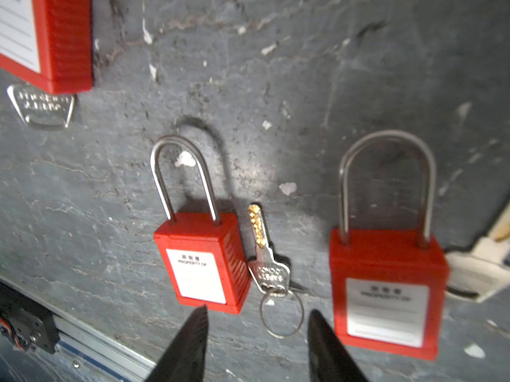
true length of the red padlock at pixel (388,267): 8 centimeters
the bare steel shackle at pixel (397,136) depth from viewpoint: 8 centimeters
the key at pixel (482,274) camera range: 9 centimeters
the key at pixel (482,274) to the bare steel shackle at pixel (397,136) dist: 6 centimeters
